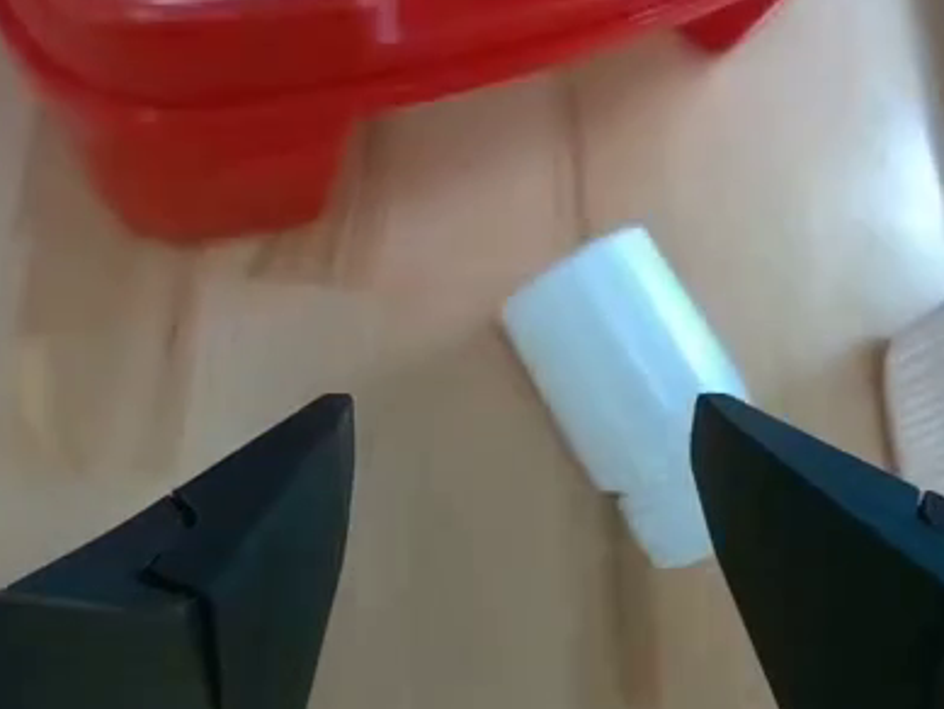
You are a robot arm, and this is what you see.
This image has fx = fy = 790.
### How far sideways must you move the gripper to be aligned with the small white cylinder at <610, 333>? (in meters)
Looks like 0.020 m right.

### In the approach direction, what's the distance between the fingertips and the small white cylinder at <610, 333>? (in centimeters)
Estimated 6.7 cm.

